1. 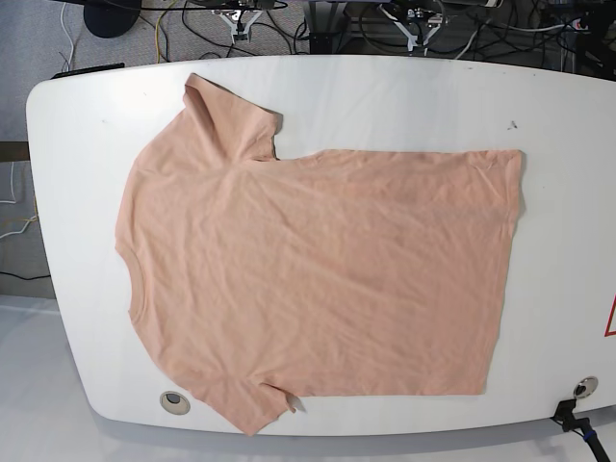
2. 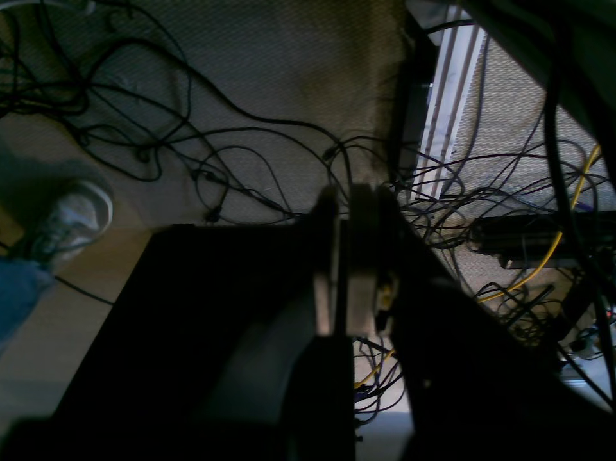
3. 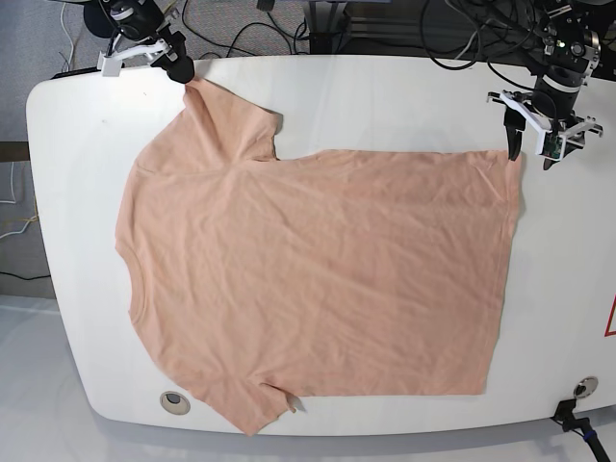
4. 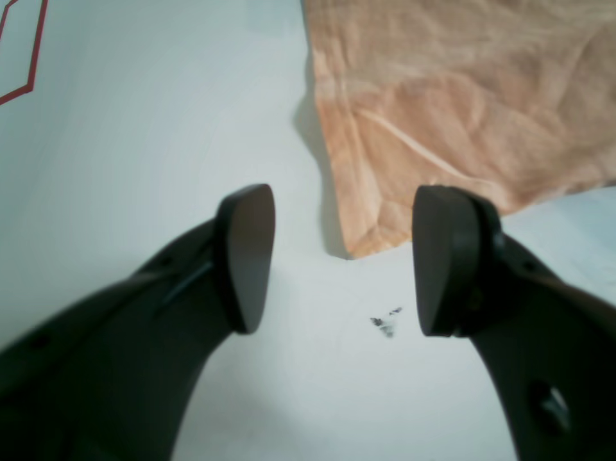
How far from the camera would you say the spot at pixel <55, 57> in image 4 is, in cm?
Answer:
37.5
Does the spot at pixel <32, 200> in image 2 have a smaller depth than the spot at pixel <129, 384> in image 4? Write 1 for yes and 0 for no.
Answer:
0
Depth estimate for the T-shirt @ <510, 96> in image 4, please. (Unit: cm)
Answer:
18.2
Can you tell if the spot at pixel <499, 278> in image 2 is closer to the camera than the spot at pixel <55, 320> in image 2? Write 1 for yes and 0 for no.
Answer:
1
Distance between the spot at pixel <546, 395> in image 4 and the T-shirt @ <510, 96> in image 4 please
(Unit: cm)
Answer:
17.2
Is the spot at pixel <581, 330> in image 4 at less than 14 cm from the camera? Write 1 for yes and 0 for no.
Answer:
1
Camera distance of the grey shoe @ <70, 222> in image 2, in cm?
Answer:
83.0
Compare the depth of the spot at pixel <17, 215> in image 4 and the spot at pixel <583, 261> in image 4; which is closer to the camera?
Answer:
spot at pixel <583, 261> in image 4
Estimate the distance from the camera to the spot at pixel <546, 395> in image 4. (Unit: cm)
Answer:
6.5
